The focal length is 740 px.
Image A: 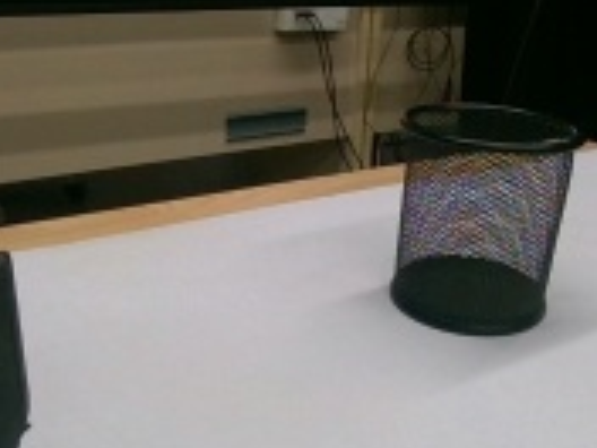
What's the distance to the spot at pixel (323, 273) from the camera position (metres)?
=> Roughly 0.429m.
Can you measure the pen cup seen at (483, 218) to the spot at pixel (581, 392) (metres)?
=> Roughly 0.089m.
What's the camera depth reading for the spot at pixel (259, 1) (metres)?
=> Roughly 1.219m.
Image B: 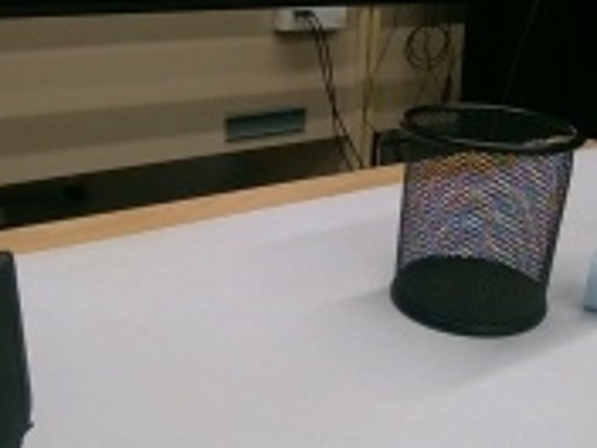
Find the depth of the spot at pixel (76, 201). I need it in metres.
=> Roughly 2.018m.
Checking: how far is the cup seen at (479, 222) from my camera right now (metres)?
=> Roughly 0.348m.
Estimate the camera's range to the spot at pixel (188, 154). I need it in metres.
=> Roughly 1.625m.
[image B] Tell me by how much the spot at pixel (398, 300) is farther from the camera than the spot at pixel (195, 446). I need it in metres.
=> Roughly 0.107m.
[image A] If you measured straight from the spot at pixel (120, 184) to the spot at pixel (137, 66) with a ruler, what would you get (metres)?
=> Roughly 0.507m.
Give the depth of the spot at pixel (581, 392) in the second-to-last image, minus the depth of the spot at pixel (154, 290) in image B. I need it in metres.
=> -0.080m.
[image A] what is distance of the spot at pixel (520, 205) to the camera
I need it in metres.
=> Roughly 0.347m.
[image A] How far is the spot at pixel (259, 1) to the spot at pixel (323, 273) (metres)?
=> Roughly 0.888m.
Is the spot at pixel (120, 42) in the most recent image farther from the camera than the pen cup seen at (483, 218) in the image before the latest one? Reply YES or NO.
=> YES.
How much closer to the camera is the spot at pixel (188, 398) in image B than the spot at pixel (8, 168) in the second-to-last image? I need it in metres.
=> 1.134m.
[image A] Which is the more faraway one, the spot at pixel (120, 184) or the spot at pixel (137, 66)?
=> The spot at pixel (120, 184).
